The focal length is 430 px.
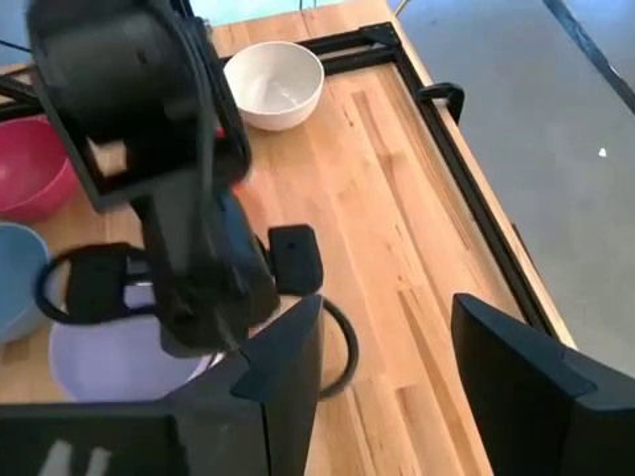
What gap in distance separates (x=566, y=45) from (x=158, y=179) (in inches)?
94.56

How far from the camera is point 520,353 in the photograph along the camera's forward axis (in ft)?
0.227

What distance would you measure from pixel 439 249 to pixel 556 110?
5.345 ft

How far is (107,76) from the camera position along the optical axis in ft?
0.655

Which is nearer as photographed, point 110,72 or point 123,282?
point 110,72

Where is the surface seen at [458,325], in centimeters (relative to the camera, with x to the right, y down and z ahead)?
(3.3, 2.0, 9.7)

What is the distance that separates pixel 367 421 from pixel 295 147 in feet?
1.332

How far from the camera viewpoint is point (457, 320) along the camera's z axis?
3.91 inches

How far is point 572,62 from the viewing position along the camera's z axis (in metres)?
1.949

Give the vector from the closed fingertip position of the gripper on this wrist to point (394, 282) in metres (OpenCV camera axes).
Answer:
(0.082, 0.039, 0.449)

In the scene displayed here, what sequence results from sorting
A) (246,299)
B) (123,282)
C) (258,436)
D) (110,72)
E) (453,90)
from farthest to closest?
(453,90) > (123,282) > (246,299) > (110,72) > (258,436)

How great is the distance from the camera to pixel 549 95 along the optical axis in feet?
6.081

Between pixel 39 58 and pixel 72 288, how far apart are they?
0.174m

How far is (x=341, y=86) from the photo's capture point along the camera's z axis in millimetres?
728

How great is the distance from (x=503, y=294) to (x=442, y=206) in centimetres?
14.8

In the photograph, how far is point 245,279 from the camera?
0.221 m

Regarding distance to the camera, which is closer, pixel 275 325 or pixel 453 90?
pixel 275 325

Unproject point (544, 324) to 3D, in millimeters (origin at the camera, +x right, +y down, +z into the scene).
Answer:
(278, 106, 505)

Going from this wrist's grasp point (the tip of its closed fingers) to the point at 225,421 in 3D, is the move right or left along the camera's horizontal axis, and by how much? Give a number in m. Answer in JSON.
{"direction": "left", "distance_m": 0.029}

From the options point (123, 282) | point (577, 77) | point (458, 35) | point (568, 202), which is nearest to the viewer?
point (123, 282)

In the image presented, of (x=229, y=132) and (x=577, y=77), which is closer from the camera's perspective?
(x=229, y=132)

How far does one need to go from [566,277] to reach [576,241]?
15.9cm

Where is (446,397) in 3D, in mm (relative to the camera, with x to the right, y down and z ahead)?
(150, 185, 486)

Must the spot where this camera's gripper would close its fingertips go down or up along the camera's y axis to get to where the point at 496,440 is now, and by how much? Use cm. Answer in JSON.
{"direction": "down", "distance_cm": 2.0}

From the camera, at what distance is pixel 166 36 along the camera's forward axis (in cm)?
20.1

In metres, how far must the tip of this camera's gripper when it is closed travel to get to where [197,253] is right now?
0.123

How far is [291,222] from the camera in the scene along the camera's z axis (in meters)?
0.608
